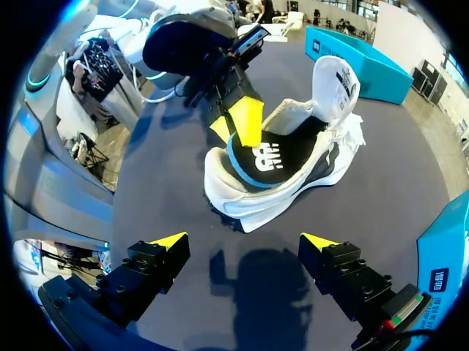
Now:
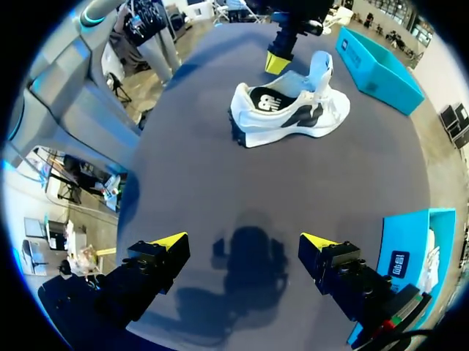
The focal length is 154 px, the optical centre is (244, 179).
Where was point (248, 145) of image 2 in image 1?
[246, 230]
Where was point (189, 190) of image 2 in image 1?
[188, 300]
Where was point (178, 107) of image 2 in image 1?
[141, 183]
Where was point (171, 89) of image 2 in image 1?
[130, 156]
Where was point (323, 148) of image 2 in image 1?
[344, 193]
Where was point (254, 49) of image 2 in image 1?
hidden
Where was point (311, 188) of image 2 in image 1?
hidden
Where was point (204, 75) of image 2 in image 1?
[165, 129]
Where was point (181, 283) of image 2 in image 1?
out of view
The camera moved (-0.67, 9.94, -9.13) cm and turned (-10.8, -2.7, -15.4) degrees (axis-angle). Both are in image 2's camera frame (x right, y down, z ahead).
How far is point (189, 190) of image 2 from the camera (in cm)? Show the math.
Match in image 1: (188, 300)
Lens distortion: too large to triangulate
Depth by eye ~ 29.5 cm
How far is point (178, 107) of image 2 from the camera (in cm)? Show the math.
Match in image 1: (141, 183)
Lens distortion: too large to triangulate
Depth by eye ~ 36.0 cm
